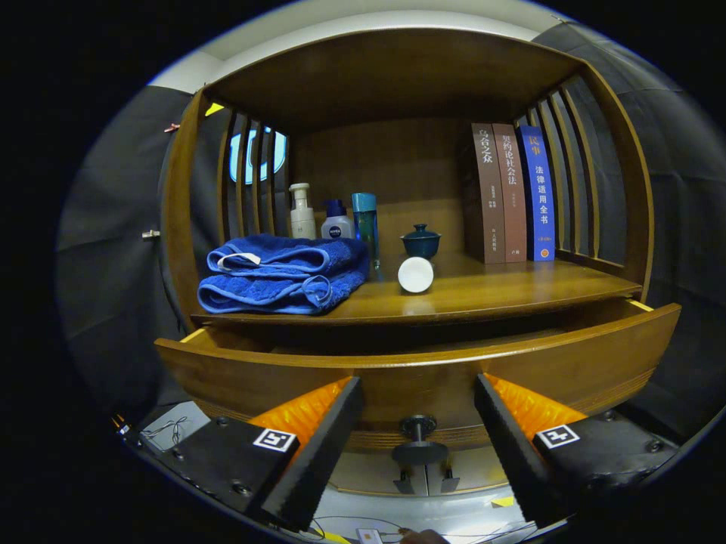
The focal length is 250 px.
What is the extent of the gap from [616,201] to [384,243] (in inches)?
30.71

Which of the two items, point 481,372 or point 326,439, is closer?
point 326,439

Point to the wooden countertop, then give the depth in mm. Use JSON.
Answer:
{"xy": [516, 291], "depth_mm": 205}

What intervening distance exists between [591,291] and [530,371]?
0.474 feet

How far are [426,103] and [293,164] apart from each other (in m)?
0.326

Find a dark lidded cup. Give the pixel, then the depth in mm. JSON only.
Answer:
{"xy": [420, 242], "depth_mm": 393}

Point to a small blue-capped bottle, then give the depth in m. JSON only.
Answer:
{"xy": [336, 221], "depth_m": 0.424}

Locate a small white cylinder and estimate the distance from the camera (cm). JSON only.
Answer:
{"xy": [416, 273], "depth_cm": 23.7}

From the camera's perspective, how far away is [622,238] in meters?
0.445

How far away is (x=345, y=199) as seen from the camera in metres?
0.516

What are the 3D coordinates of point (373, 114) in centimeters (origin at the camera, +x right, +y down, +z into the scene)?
(0.0, -38.2, 42.4)

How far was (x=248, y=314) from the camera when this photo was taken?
0.232 meters

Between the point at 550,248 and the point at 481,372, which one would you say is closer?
the point at 481,372

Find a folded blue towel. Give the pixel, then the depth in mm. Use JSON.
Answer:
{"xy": [281, 273], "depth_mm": 226}

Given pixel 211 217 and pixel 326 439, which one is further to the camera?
pixel 211 217

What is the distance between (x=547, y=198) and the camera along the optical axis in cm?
28.8

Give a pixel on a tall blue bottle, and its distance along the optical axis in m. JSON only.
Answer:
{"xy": [366, 226], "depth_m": 0.388}

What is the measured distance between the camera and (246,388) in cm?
15.3

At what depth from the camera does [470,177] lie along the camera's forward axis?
0.369 meters

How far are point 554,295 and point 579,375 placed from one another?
0.100 m

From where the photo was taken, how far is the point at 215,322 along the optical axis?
24.9cm

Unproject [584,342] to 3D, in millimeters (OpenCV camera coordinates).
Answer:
(135, 51, 102)

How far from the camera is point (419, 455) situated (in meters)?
0.088
